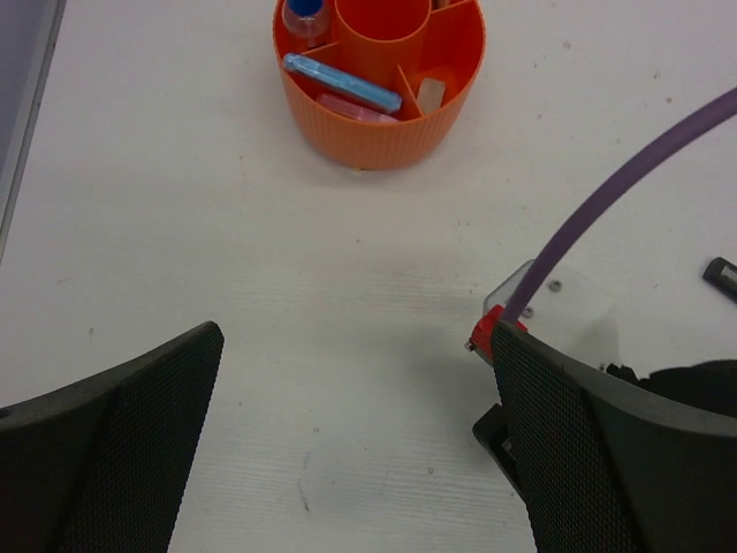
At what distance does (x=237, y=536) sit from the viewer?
12.85 inches

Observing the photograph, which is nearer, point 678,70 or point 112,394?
point 112,394

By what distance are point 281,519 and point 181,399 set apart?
25.6 cm

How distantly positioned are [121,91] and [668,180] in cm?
49.5

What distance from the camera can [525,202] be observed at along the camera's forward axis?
39.1cm

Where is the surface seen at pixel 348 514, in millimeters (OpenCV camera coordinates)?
(-20, 175, 333)

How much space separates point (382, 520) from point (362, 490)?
0.087 ft

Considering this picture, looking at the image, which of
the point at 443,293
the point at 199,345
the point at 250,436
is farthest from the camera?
the point at 443,293

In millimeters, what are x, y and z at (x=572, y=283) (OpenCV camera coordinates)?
(94, 2, 213)

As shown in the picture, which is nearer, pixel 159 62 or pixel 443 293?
pixel 443 293

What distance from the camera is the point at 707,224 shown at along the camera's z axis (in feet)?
1.299

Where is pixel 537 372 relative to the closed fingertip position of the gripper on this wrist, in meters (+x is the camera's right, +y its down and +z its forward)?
(0.048, -0.001, -0.038)

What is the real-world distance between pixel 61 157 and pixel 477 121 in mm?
361

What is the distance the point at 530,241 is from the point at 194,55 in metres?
0.341

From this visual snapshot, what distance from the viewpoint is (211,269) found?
0.364 m

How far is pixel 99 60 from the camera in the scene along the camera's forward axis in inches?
15.56

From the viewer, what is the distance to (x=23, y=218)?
1.193 ft

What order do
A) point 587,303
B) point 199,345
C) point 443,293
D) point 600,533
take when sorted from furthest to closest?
point 443,293 > point 587,303 > point 199,345 > point 600,533

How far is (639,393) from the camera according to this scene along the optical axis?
0.090m

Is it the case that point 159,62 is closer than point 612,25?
Yes

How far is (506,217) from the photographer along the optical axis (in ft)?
1.270

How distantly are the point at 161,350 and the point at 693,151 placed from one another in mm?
477

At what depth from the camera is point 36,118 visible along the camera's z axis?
38.4 cm

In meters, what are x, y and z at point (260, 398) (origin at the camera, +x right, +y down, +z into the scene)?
(-0.089, 0.091, 0.346)

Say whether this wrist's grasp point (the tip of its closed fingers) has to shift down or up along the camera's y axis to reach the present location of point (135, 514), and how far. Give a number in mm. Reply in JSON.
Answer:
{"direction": "down", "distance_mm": 27}

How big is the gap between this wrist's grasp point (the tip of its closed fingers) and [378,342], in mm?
213

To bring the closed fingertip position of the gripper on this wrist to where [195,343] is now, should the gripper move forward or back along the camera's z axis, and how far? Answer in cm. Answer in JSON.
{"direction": "back", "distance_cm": 1.8}
